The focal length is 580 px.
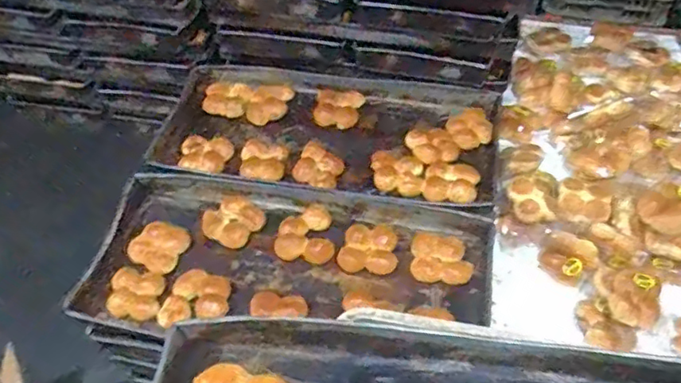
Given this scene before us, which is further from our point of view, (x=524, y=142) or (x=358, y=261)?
(x=524, y=142)

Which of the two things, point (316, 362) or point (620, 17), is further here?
point (620, 17)

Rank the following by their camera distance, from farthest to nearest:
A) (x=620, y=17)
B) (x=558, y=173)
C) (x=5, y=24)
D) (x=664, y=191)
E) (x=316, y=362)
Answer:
(x=620, y=17) → (x=5, y=24) → (x=558, y=173) → (x=664, y=191) → (x=316, y=362)

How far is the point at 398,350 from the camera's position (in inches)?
27.83

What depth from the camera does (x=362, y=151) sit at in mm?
1377

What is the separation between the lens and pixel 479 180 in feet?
4.32

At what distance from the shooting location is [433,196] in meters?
1.30

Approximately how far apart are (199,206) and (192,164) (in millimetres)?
116

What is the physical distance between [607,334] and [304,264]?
0.61 meters

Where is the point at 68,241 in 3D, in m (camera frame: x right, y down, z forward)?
(-0.945, 0.176, 2.004)

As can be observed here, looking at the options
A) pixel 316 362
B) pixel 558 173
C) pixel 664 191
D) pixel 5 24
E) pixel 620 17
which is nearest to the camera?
pixel 316 362

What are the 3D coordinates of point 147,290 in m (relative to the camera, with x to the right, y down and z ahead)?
(-0.397, 0.204, 1.184)

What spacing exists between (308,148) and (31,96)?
1.07 m

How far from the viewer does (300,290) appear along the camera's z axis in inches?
46.15

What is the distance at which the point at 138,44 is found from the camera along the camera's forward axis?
67.54 inches

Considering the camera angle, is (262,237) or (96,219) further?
(96,219)

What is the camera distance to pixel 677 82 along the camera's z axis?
57.94 inches

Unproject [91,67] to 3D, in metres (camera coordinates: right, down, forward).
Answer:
(-0.770, -0.383, 1.783)

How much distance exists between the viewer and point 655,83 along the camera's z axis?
148.8cm

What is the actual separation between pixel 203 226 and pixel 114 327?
0.895ft

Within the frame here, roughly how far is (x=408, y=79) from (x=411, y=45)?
3.98 inches

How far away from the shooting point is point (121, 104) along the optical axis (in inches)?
72.70

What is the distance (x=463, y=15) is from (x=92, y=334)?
1.08 metres
